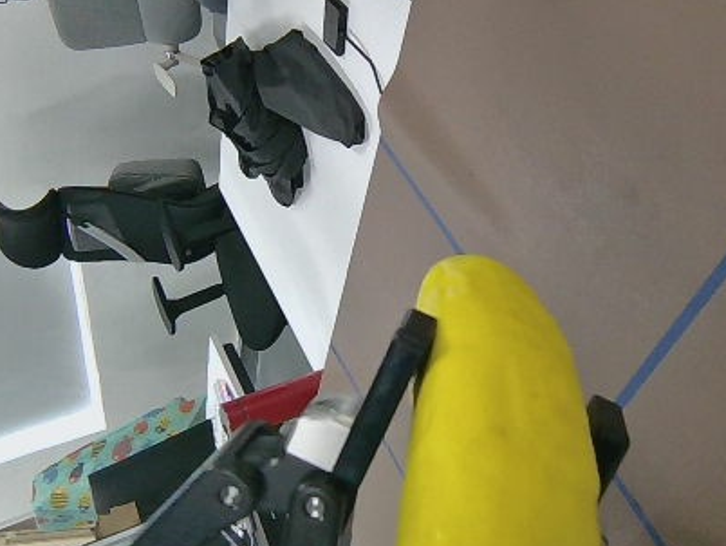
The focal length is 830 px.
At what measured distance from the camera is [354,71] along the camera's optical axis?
3.766 ft

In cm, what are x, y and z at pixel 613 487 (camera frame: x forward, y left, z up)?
(70.1, -21.4, -18.3)

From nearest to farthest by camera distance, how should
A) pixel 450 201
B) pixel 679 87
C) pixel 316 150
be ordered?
pixel 679 87, pixel 450 201, pixel 316 150

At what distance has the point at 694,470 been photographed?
60.4 centimetres

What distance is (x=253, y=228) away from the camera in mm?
1793

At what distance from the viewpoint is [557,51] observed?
620mm

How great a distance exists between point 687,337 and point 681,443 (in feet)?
0.295

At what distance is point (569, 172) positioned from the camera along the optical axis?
0.643 m

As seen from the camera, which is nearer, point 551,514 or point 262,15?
point 551,514

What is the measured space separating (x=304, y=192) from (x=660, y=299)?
0.955m

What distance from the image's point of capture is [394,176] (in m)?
0.905

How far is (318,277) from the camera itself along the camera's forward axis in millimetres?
1495

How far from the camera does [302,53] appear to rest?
49.04 inches

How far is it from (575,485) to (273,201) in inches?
56.09

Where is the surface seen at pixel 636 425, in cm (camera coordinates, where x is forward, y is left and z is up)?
(65.0, -21.7, -12.1)

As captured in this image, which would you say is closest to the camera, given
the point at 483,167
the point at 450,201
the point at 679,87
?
the point at 679,87

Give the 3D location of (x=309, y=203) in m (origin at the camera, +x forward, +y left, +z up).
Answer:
(1.463, 0.092, 0.122)

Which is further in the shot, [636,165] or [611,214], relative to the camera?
[611,214]

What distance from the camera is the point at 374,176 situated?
0.948 m

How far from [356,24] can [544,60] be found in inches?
20.77

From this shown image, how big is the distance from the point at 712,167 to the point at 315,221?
0.999m

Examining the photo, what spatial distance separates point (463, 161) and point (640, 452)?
11.98 inches

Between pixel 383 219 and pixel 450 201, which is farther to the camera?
pixel 383 219
